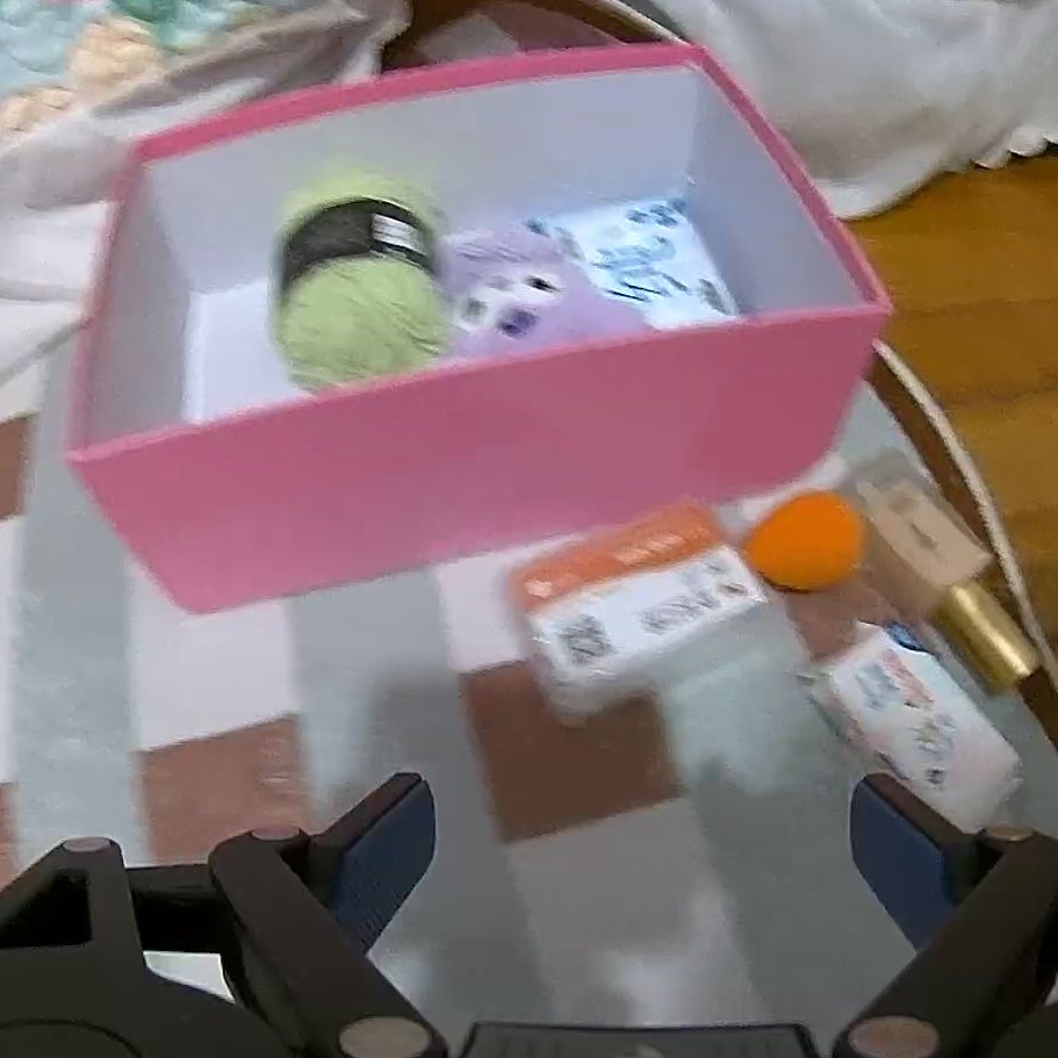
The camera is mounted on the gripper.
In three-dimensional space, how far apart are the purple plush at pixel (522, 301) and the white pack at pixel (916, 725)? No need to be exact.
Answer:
24 cm
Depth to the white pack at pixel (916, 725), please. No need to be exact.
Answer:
30 cm
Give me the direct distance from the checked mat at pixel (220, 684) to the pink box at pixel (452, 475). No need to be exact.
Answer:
13 cm
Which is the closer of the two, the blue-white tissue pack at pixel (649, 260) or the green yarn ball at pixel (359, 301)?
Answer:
the green yarn ball
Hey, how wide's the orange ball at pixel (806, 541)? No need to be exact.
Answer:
5 cm
